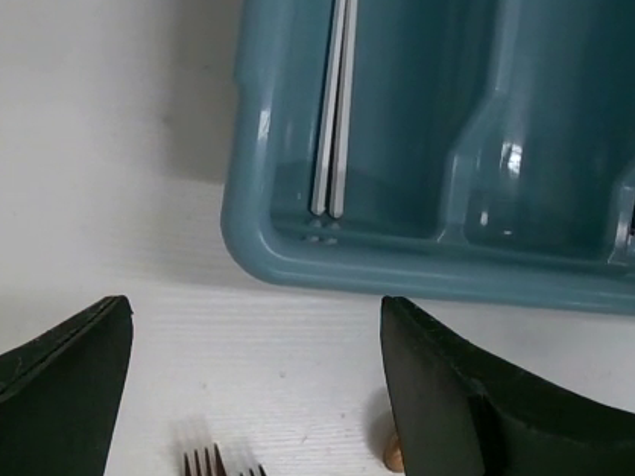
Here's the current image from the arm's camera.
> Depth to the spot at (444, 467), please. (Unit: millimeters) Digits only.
94
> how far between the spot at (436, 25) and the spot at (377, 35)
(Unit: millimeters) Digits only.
35
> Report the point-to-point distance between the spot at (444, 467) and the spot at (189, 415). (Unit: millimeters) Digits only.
274
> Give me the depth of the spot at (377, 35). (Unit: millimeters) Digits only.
359
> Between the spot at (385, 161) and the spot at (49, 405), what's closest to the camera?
spot at (49, 405)
